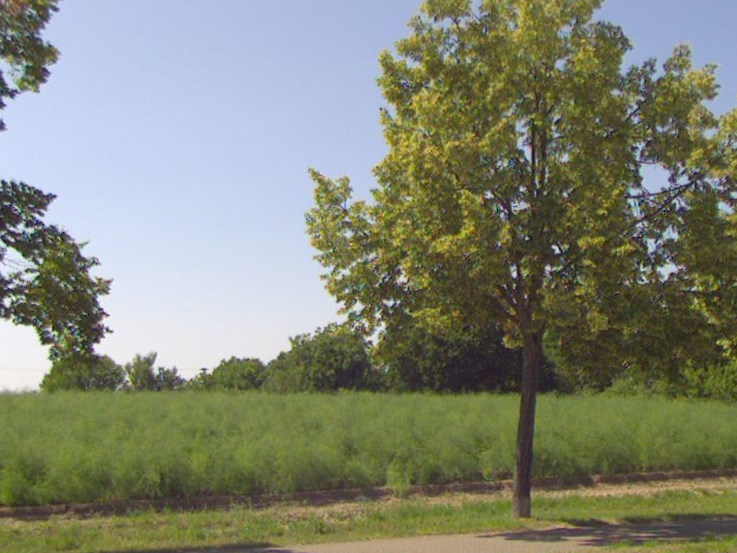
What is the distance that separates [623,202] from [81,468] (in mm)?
11268

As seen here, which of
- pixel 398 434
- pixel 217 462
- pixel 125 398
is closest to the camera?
pixel 217 462

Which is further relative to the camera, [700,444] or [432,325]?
[700,444]

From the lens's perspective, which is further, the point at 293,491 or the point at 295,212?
the point at 293,491

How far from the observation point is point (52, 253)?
536 inches

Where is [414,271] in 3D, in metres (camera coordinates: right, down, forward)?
(0.59, -0.04, 13.82)

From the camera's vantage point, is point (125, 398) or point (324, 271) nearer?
point (324, 271)

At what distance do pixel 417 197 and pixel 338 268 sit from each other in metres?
1.80

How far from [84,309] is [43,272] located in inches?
28.5

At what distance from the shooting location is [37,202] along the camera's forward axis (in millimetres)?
12453

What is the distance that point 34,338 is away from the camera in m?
14.3

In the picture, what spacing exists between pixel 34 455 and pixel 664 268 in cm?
1330

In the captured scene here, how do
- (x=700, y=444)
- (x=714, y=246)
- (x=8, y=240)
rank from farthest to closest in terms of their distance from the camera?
(x=700, y=444)
(x=714, y=246)
(x=8, y=240)

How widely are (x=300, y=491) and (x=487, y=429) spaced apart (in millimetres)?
8950

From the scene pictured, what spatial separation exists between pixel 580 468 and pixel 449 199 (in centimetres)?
1181

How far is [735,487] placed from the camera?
79.0 feet

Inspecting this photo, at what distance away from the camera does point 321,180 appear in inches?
647

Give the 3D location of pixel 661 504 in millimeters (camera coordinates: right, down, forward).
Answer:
(5524, 4153, 19243)

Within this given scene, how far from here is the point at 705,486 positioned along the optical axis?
79.2 ft

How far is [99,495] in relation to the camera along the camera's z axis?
65.7 ft

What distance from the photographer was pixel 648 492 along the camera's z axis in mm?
22824

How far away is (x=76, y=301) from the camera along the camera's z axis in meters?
13.8

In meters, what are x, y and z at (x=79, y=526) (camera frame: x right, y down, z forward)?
(-4.99, 4.12, 16.94)
